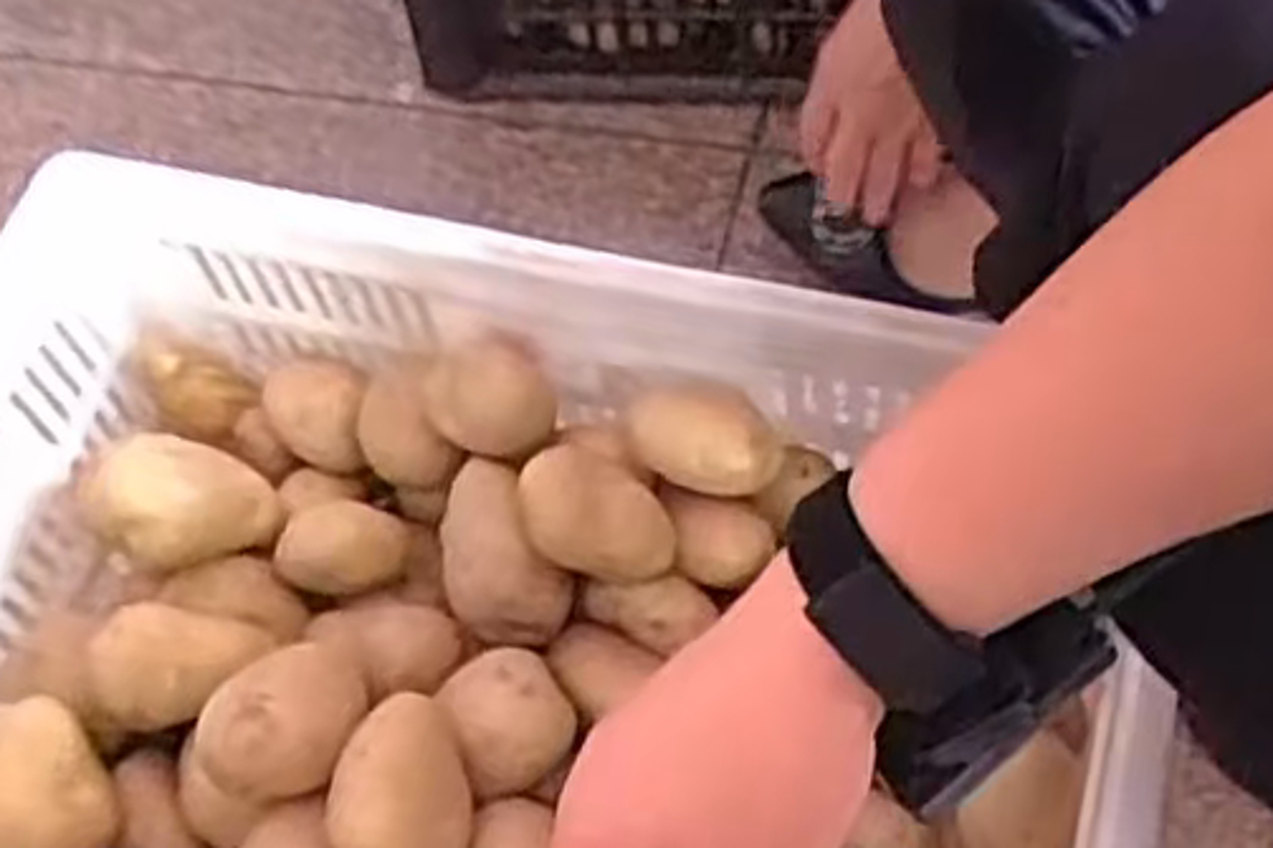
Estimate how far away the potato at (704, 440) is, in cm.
64.5
